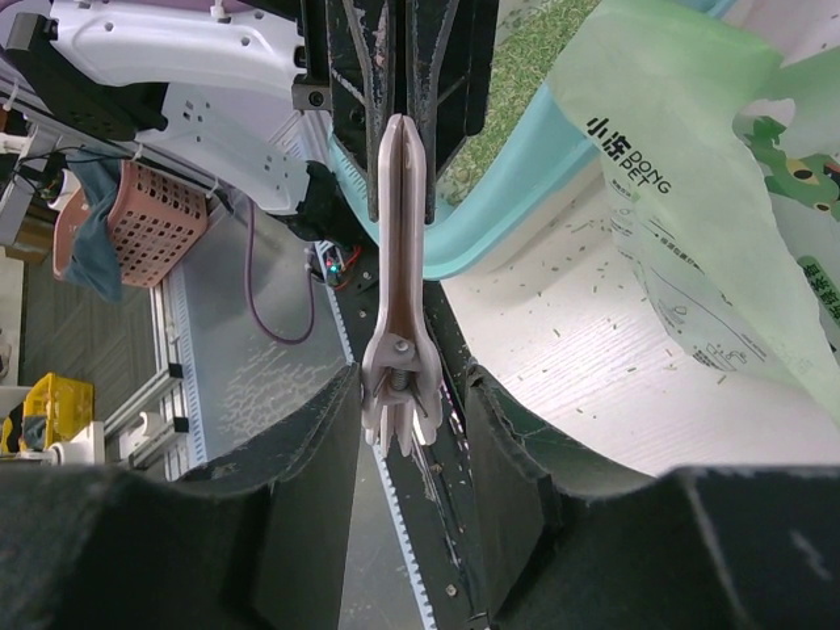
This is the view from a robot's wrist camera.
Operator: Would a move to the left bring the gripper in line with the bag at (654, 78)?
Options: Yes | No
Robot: No
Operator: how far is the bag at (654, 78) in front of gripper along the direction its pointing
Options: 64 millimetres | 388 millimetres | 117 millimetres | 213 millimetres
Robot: 213 millimetres
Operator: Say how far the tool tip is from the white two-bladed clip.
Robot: 6 millimetres
